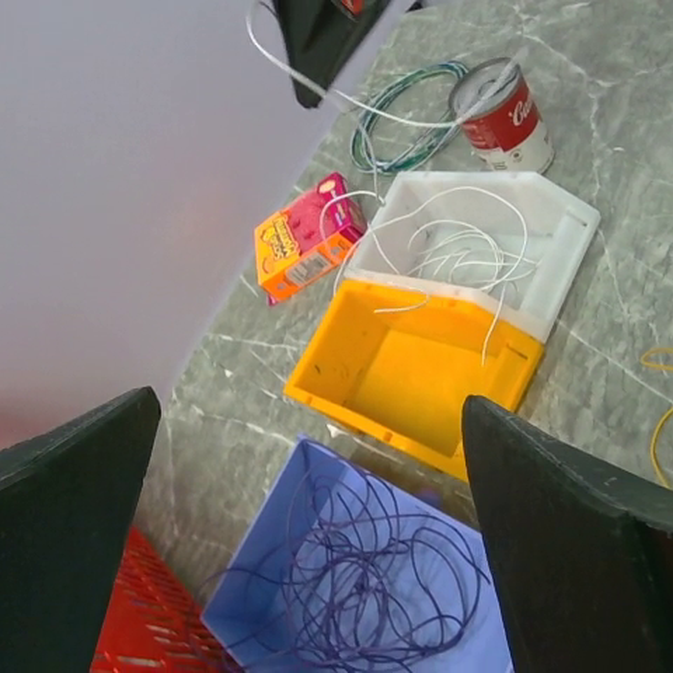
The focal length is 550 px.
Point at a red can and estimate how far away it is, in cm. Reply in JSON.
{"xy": [506, 132], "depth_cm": 48.4}
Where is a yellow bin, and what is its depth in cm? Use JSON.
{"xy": [394, 375], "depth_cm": 52.2}
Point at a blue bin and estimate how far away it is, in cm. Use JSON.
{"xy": [244, 606], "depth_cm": 45.8}
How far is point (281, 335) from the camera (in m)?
0.651
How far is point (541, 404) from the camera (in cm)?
42.6
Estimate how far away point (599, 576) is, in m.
0.074
